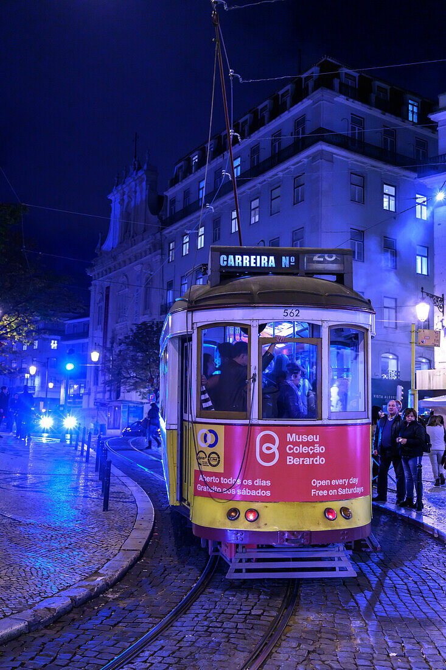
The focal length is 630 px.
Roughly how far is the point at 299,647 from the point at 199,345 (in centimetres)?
328

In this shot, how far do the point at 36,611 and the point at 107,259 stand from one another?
5150cm

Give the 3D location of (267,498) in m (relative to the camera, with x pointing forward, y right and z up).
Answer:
(6.37, 0.45, -1.66)

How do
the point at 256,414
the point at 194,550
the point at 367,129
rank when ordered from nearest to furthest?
the point at 256,414 → the point at 194,550 → the point at 367,129

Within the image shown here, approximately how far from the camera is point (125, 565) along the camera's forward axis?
6.85 meters

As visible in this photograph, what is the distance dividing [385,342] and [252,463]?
91.4 feet

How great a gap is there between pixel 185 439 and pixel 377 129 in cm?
2976

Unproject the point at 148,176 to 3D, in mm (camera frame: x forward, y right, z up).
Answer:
(50812, -6004, 12771)

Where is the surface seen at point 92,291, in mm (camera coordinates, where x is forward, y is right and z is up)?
(59500, -12390, 4121)

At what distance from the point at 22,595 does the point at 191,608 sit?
1527 millimetres

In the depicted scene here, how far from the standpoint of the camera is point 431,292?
116 feet

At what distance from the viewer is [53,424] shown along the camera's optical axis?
35.6m

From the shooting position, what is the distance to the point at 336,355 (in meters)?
6.74

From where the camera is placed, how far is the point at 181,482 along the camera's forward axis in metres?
7.59

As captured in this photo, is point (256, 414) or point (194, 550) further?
point (194, 550)

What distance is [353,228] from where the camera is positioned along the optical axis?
32.2 m

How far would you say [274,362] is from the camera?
666cm

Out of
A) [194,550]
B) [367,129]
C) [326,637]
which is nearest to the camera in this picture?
[326,637]

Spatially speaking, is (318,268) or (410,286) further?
(410,286)

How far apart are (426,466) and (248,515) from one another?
1461cm

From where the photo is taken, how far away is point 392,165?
33656mm

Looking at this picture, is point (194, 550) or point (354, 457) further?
point (194, 550)

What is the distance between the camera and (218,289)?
7.12 meters
